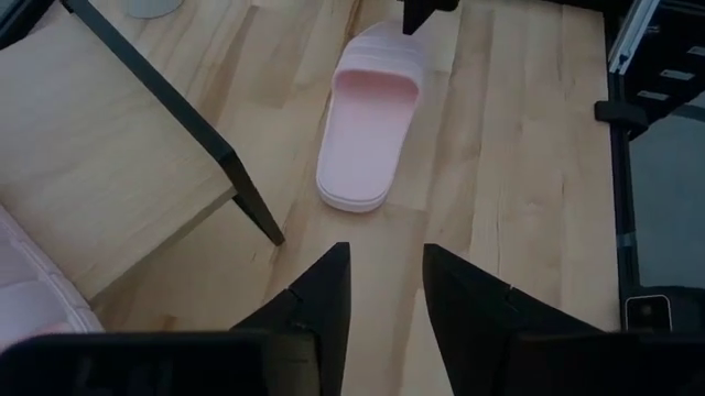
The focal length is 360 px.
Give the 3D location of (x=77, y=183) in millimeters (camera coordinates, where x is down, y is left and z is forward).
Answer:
(-11, 168, 214)

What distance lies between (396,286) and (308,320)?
11.48 inches

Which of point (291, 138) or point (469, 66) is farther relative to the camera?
point (469, 66)

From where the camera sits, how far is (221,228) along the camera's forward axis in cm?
35.6

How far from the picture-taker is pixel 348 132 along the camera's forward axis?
0.379 meters

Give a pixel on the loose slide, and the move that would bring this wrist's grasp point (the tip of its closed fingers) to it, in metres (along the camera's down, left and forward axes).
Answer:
(369, 131), offset (-0.094, -0.006, 0.270)

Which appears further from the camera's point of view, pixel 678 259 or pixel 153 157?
pixel 678 259

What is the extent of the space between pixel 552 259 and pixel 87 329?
0.380 metres

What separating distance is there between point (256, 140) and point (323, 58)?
0.140m

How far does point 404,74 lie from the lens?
0.360m

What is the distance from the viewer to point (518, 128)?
16.53 inches

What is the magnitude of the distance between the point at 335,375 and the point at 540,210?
0.364m

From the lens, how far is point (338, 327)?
0.080 m

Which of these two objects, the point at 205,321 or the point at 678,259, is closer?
the point at 205,321

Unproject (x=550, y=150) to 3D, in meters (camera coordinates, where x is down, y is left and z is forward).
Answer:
(-0.060, -0.226, 0.410)

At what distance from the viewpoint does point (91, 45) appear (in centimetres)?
25.2

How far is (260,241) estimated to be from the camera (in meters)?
0.353

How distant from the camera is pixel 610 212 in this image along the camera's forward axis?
15.08 inches
